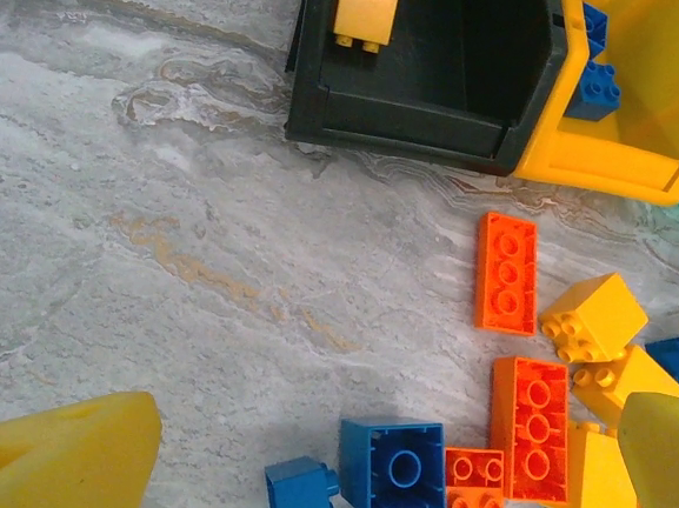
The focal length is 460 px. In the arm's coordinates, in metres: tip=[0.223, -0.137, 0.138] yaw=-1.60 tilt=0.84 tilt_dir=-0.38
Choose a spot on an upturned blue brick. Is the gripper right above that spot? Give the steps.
Upturned blue brick: pixel (394, 466)
Where the gripper would land: (288, 408)
Offset right in the picture: about 0.038 m
Offset up in the picture: about -0.021 m
Picture right, in the arm's axes = (cos(yaw), sin(yaw)) = (cos(-1.60), sin(-1.60)) = (-0.029, -1.000)
Picture up, in the arm's axes = (-sin(yaw), cos(yaw)) = (1.000, -0.029)
Move = offset right * picture right + offset up * picture up = 0.038 * (-0.029, -1.000) + (-0.021) * (1.000, -0.029) = (-0.022, -0.037) m
Target = tip + move = (0.223, -0.137) + (-0.022, -0.037) = (0.201, -0.174) m
Length of the move = sqrt((-0.022)^2 + (-0.037)^2) = 0.043 m
Lined up (within 0.02 m)? 0.043 >= 0.02, so no
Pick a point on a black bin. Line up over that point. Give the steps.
Black bin: pixel (412, 121)
Where the gripper would land: (288, 408)
Offset right in the picture: about 0.043 m
Offset up in the picture: about 0.129 m
Picture right, in the arm's axes = (cos(yaw), sin(yaw)) = (cos(-1.60), sin(-1.60)) = (-0.029, -1.000)
Picture up, in the arm's axes = (-sin(yaw), cos(yaw)) = (1.000, -0.029)
Move = offset right * picture right + offset up * picture up = 0.043 * (-0.029, -1.000) + 0.129 * (1.000, -0.029) = (0.128, -0.047) m
Target = tip + move = (0.223, -0.137) + (0.128, -0.047) = (0.351, -0.184) m
Length of the move = sqrt(0.128^2 + (-0.047)^2) = 0.136 m
Lined up already (within 0.02 m)? 0.136 >= 0.02, so no
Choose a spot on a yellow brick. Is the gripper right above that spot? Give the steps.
Yellow brick: pixel (365, 12)
Where the gripper would land: (288, 408)
Offset right in the picture: about 0.022 m
Offset up in the picture: about 0.200 m
Picture right, in the arm's axes = (cos(yaw), sin(yaw)) = (cos(-1.60), sin(-1.60)) = (-0.029, -1.000)
Picture up, in the arm's axes = (-sin(yaw), cos(yaw)) = (1.000, -0.029)
Move = offset right * picture right + offset up * picture up = 0.022 * (-0.029, -1.000) + 0.200 * (1.000, -0.029) = (0.199, -0.028) m
Target = tip + move = (0.223, -0.137) + (0.199, -0.028) = (0.422, -0.165) m
Length of the move = sqrt(0.199^2 + (-0.028)^2) = 0.201 m
Lined up (within 0.02 m)? 0.201 >= 0.02, so no
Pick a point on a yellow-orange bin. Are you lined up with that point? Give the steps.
Yellow-orange bin: pixel (659, 68)
Where the gripper would land: (288, 408)
Offset right in the picture: about 0.216 m
Offset up in the picture: about 0.206 m
Picture right, in the arm's axes = (cos(yaw), sin(yaw)) = (cos(-1.60), sin(-1.60)) = (-0.029, -1.000)
Picture up, in the arm's axes = (-sin(yaw), cos(yaw)) = (1.000, -0.029)
Move = offset right * picture right + offset up * picture up = 0.216 * (-0.029, -1.000) + 0.206 * (1.000, -0.029) = (0.200, -0.222) m
Target = tip + move = (0.223, -0.137) + (0.200, -0.222) = (0.423, -0.359) m
Length of the move = sqrt(0.200^2 + (-0.222)^2) = 0.299 m
Lined up (within 0.02 m)? 0.299 >= 0.02, so no
